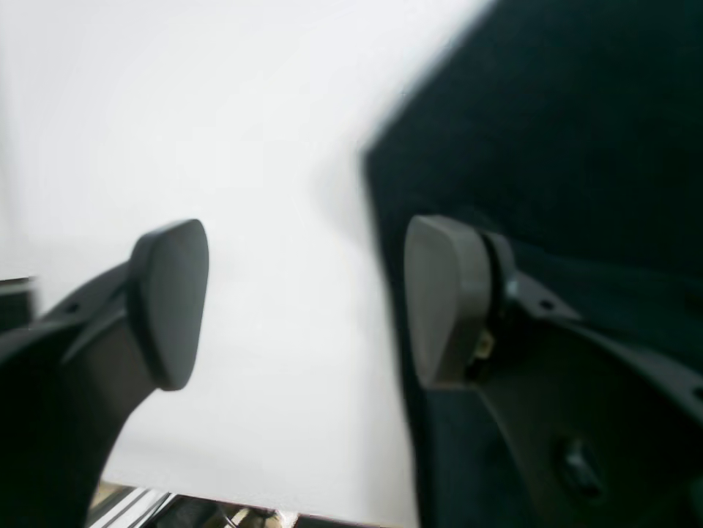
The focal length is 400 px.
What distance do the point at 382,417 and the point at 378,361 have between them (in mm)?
33

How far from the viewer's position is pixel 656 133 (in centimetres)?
18.3

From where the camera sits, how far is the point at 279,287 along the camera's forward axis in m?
0.244

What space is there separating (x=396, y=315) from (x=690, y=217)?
136 millimetres

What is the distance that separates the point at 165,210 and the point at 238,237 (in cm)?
5.8

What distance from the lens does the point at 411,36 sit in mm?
211

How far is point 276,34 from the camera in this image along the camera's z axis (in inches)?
9.13

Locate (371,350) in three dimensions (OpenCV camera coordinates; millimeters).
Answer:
(11, 49, 230)

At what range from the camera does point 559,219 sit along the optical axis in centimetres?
19.6

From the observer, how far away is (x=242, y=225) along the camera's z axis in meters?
0.247

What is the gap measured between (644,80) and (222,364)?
0.886ft

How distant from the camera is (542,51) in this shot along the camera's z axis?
194 mm

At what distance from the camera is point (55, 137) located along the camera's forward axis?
276 millimetres

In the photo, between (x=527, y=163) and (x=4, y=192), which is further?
(x=4, y=192)

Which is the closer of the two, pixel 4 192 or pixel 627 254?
pixel 627 254

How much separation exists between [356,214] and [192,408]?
6.98 inches

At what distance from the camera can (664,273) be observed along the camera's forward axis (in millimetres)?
185

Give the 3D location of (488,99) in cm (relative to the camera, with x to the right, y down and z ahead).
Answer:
(6.6, -8.1, 20.2)

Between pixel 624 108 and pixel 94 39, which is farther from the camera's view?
pixel 94 39

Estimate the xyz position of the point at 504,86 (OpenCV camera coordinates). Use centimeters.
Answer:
(7.3, -8.6, 20.0)

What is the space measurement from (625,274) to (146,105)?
290mm
